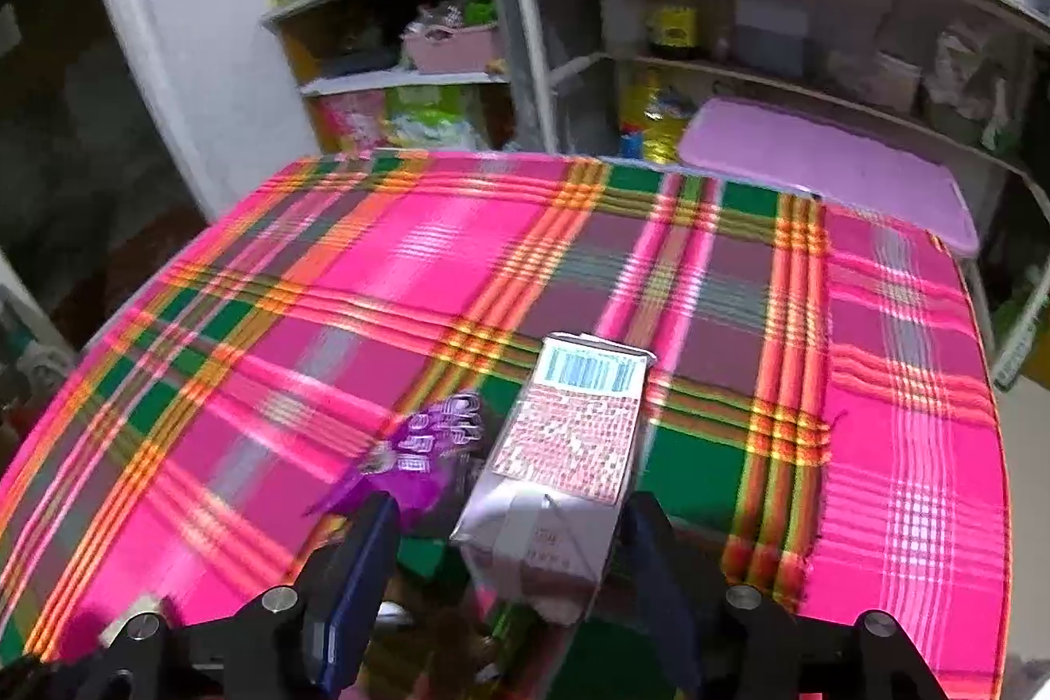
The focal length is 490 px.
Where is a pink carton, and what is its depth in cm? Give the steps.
Pixel: (570, 456)
Endpoints: (496, 442), (624, 499)
Size in the image = sqrt((624 - 496)^2 + (499 - 442)^2) = 140 px
Real size ≈ 3.6 cm
Distance = focal length * real size / size in the image = 490 * 3.6 / 140 = 12.6 cm
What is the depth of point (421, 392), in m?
0.214
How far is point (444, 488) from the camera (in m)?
0.132
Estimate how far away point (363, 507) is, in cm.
10.5
